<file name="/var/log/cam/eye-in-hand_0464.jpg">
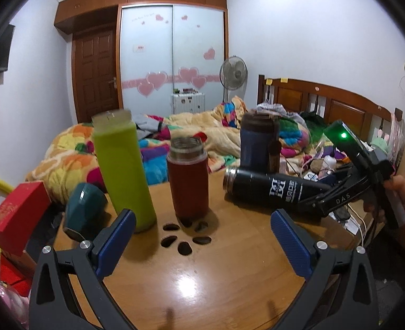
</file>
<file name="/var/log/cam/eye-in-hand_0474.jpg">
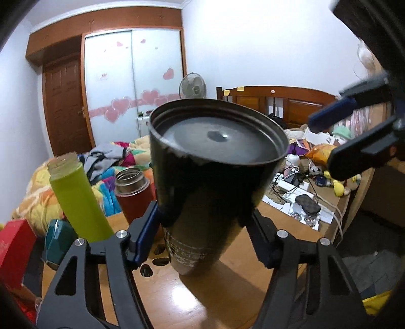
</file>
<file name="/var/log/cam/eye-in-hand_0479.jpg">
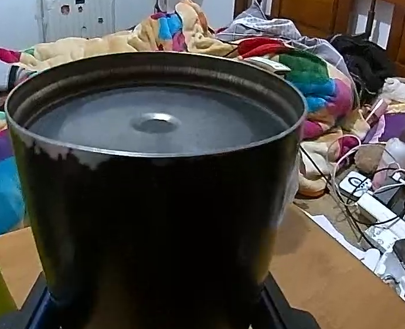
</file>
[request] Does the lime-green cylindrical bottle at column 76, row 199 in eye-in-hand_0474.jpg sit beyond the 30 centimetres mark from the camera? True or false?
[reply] False.
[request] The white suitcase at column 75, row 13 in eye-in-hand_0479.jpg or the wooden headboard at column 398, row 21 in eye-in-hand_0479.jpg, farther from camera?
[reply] The white suitcase.
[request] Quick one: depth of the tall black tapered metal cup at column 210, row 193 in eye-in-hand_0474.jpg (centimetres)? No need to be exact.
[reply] About 6 centimetres.
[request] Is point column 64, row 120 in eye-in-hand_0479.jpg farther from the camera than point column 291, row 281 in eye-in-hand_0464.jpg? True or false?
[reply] False.
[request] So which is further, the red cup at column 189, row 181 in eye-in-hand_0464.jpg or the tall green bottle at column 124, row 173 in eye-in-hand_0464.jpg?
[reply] The red cup.
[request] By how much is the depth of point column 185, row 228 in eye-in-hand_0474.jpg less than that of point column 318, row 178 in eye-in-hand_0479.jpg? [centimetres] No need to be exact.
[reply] 67 centimetres.
